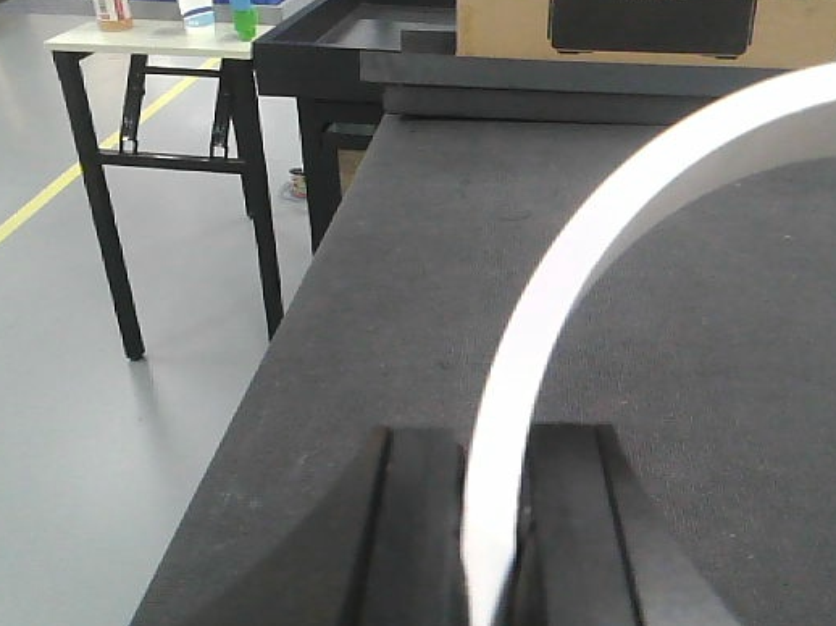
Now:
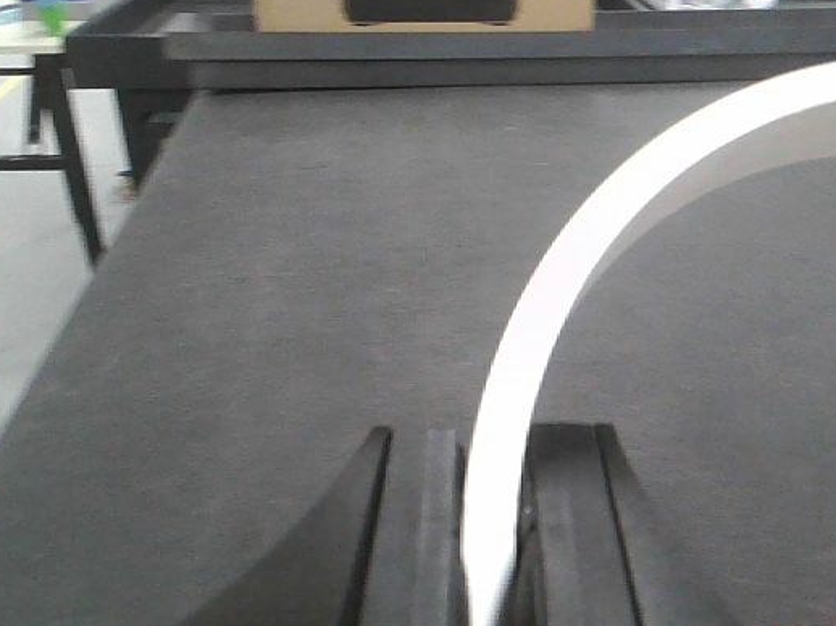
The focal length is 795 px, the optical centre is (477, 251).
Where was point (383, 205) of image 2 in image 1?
hidden
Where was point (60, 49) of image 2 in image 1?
[248, 55]
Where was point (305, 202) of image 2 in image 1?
[505, 259]
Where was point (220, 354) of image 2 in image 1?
hidden
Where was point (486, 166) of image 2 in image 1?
[711, 229]
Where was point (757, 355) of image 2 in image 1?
out of view
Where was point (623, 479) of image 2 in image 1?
on the gripper
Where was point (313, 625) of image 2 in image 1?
on the gripper
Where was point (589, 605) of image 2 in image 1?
on the gripper
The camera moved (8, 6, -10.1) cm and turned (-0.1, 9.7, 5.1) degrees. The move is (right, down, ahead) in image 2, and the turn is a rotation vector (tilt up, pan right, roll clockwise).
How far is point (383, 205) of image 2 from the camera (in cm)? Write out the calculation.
In image 1: hidden, so can't triangulate
Depth by eye ≈ 81.4 cm
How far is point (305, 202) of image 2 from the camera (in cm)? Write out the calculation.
In image 1: (505, 259)
Lens distortion: small
Corrected for the turn = (505, 259) rotated by (0.1, -9.7, -5.1) degrees = (370, 261)
Disparity in x = 370 - 305 = 65 px
Pixels from centre = 370 - 477 = -107 px
Depth = (focal length × move right - pixels from centre × move ahead) / disparity = (795 × 8 - (-107) × (-10.1)) / 65 = (6360 - 1080.7) / 65 = 5279.3 / 65 = 81.2 cm
